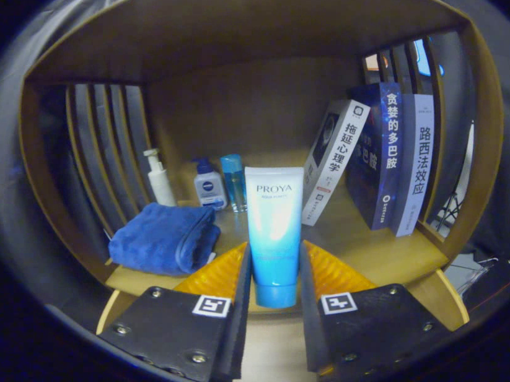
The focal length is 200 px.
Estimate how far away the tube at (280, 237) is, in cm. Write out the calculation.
Physical size: about 3.3 cm
Edge pixels: (249, 237), (300, 237)
Size in pixels = 300 - 249 = 51 px
Depth = focal length * physical size / size in pixels = 200 * 3.3 / 51 = 12.9 cm
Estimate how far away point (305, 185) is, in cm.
38.8
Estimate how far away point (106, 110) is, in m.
0.26
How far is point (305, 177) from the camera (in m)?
0.42
